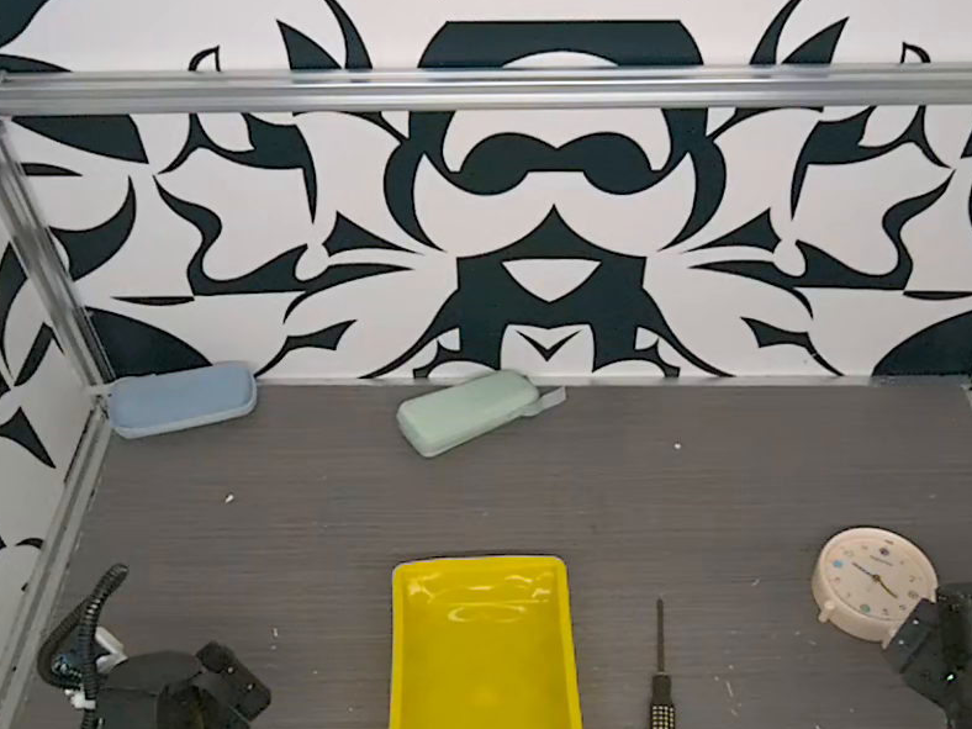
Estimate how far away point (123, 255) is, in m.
1.13
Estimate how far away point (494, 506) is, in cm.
111.3
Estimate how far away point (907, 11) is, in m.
0.92
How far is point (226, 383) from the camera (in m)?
1.20
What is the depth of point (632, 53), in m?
0.95
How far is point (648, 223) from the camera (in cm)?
110.0
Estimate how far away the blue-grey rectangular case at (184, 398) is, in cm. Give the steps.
Actual span ≈ 18.1 cm
Opposite edges: (110, 411), (257, 386)
Apparent span = √((257 − 110)² + (411 − 386)²) = 149 px
Focal length ≈ 930 px
Distance = focal length × actual span ÷ apparent span = 930 × 18.1 ÷ 149 = 113.0 cm
